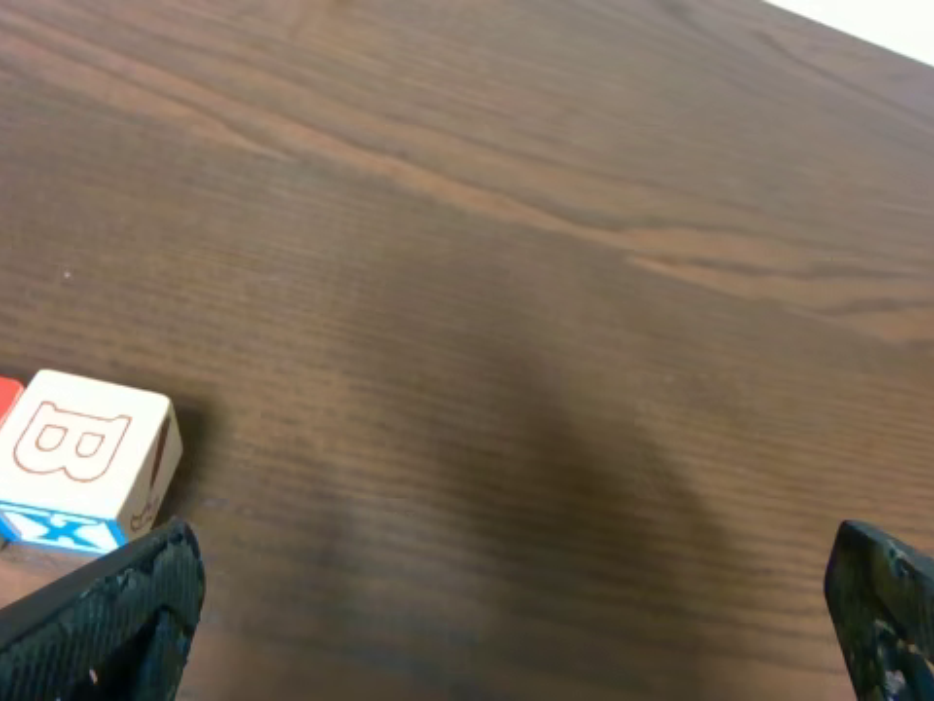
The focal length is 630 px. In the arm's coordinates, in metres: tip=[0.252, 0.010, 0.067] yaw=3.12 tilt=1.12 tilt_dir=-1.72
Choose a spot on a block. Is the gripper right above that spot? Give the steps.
Block: at (67, 485)
Spot straight below the gripper: (418, 682)
Error right in the picture ≈ -0.083 m
Error up in the picture ≈ 0.026 m
Picture right, in the arm's axes = (cos(yaw), sin(yaw)) = (cos(3.12), sin(3.12)) = (-1.000, 0.022)
Picture up, in the arm's axes = (-sin(yaw), cos(yaw)) = (-0.022, -1.000)
Move = error right × picture right + error up × picture up = -0.083 × (-1.000, 0.022) + 0.026 × (-0.022, -1.000) = (0.082, -0.028) m
New position = tip + move = (0.252, 0.010) + (0.082, -0.028) = (0.334, -0.018) m
Length of the move = √(0.082² + (-0.028)²) = 0.087 m
Lined up (within 0.02 m)? 0.087 ≥ 0.02, so no
